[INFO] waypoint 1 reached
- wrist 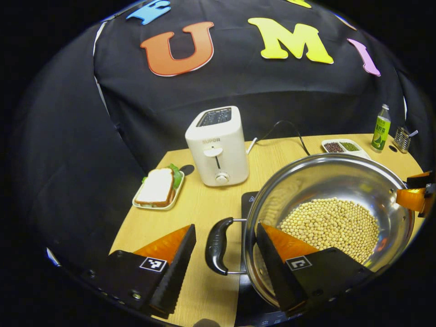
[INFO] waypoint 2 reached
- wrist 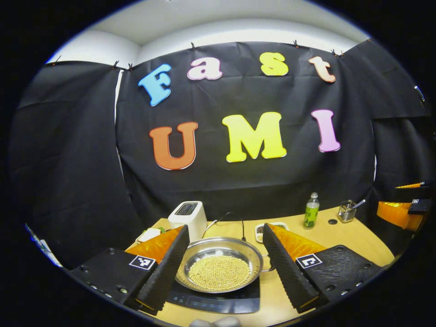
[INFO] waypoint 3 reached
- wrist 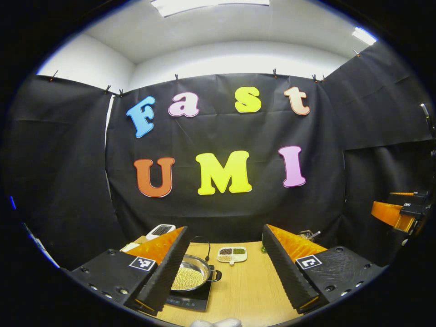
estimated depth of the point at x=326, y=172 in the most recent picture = 82.8 cm
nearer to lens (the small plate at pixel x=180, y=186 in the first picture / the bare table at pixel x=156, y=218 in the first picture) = the bare table
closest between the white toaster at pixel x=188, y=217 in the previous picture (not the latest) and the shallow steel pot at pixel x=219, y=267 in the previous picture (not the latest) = the shallow steel pot
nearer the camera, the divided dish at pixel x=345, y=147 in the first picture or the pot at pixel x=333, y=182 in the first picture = the pot
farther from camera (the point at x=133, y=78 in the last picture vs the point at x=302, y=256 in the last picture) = the point at x=133, y=78 in the last picture
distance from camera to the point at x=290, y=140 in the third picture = 86.8 cm
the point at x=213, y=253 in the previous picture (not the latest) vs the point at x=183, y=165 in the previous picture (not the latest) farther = the point at x=183, y=165 in the previous picture (not the latest)
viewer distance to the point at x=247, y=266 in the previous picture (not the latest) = 34.1 cm
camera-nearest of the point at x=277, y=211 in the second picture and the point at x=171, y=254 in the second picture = the point at x=171, y=254 in the second picture
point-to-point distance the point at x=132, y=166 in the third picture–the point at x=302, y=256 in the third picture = 111.5 cm
